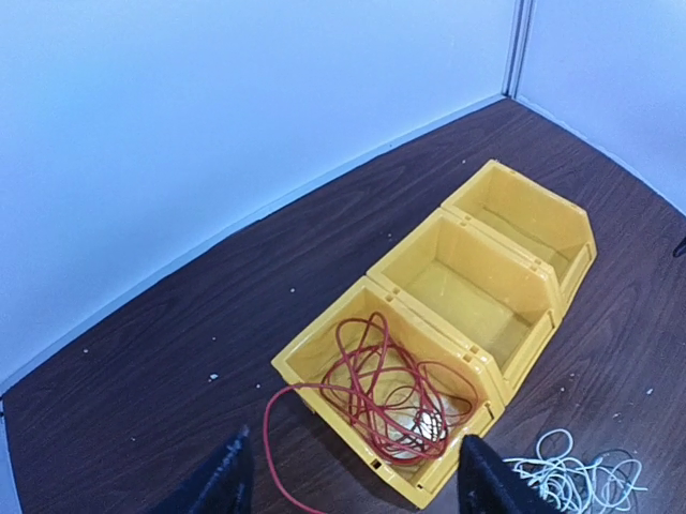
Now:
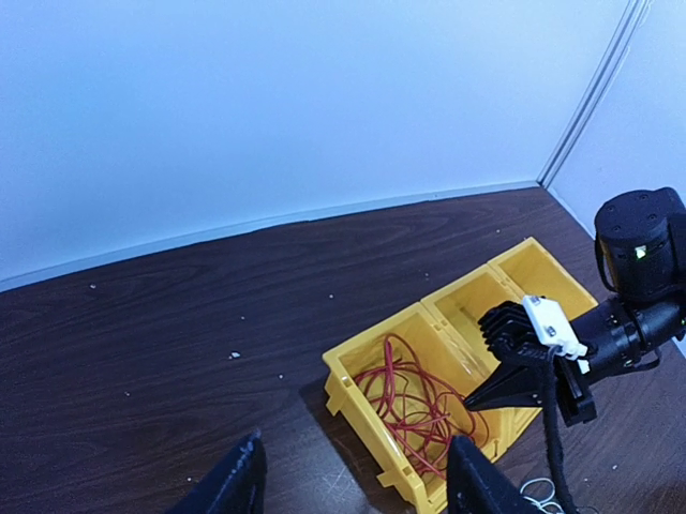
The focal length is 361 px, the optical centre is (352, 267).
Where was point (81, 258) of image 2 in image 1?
[72, 328]
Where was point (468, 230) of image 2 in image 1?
[430, 172]
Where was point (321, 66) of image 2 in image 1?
[202, 73]
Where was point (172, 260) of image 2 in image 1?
[144, 303]
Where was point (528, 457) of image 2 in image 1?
[541, 406]
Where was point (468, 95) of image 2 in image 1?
[379, 34]
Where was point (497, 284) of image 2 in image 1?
[457, 226]
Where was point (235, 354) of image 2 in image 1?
[213, 376]
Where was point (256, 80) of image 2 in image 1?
[146, 114]
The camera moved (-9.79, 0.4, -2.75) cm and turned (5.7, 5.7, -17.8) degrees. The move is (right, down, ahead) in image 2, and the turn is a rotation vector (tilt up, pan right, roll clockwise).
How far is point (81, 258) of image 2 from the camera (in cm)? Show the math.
Match in image 1: (72, 328)
Lens distortion: too large to triangulate
Estimated depth ≈ 40.4 cm
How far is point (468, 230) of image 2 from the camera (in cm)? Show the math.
Match in image 1: (430, 172)
Lens distortion: small
Corrected for the turn = (430, 172) rotated by (-5.7, -5.7, 17.8) degrees = (411, 232)
Parallax in x = 411 - 468 = -57 px
Pixels from centre = 411 - 352 = 59 px
Depth = (focal length * move right - pixels from centre * move ahead) / parallax = (361 * (-9.79) - 59 * (-2.75)) / (-57) = (-3534.19 - (-162.25)) / (-57) = -3371.94 / (-57) = 59.2 cm
